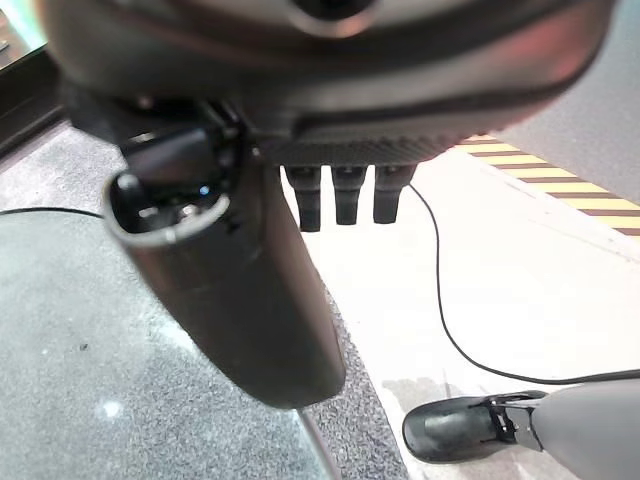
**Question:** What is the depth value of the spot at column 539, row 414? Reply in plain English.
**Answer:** Measured from the camera, the spot at column 539, row 414 is 32.2 centimeters away.

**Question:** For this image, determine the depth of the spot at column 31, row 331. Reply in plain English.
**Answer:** The z-distance from the camera to the spot at column 31, row 331 is 55.1 centimeters.

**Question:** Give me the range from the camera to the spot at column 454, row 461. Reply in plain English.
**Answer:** The estimated depth of the spot at column 454, row 461 from the camera is 44.5 centimeters.

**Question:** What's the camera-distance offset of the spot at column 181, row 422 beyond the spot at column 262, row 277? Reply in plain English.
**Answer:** Relative to the spot at column 262, row 277, the spot at column 181, row 422 is further back by 37.9 centimeters.

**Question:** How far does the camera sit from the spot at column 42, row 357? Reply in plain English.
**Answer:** In camera coordinates, the spot at column 42, row 357 has a depth of 51.8 centimeters.

